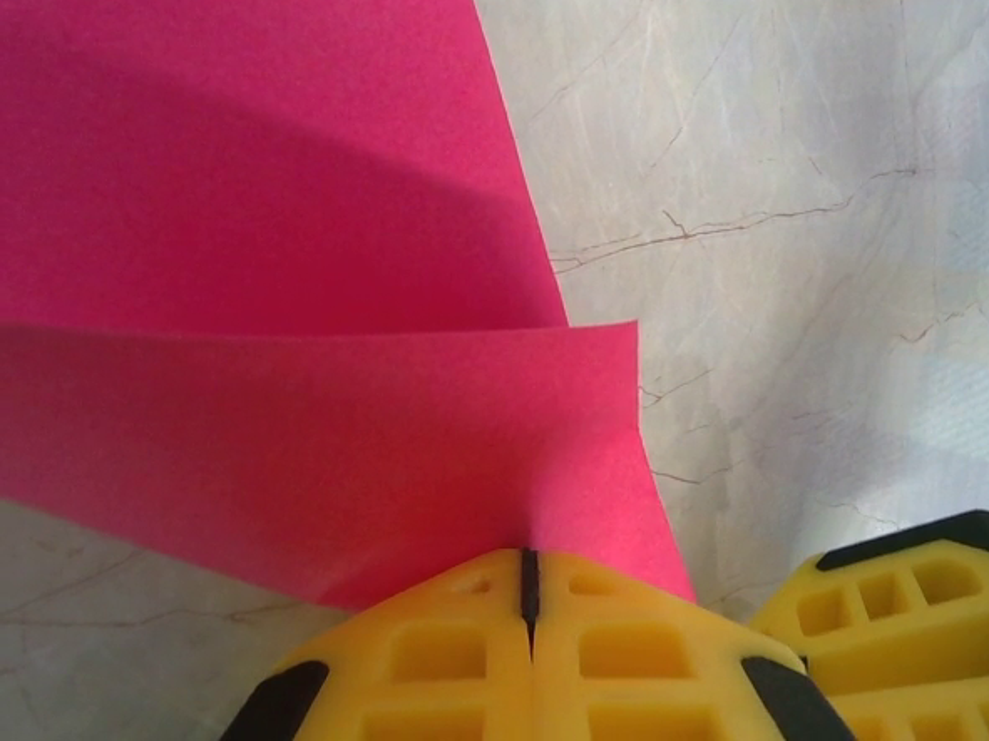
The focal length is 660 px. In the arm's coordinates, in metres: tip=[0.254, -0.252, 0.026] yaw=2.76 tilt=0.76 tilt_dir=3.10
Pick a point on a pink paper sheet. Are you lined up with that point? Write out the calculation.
Pink paper sheet: pixel (295, 368)
Where the gripper would land if lowered vertically: (491, 564)
Offset right in the picture ≈ -0.028 m
Offset up in the picture ≈ 0.036 m
Picture right, in the arm's axes = (cos(yaw), sin(yaw)) = (cos(2.76), sin(2.76)) = (-0.928, 0.372)
Picture up, in the arm's axes = (-sin(yaw), cos(yaw)) = (-0.372, -0.928)
Move = offset right × picture right + offset up × picture up = -0.028 × (-0.928, 0.372) + 0.036 × (-0.372, -0.928) = (0.013, -0.044) m
New position = tip + move = (0.254, -0.252) + (0.013, -0.044) = (0.267, -0.296) m
Distance to move = √(0.013² + (-0.044)²) = 0.046 m
Lined up (within 0.02 m)? 0.046 ≥ 0.02, so no
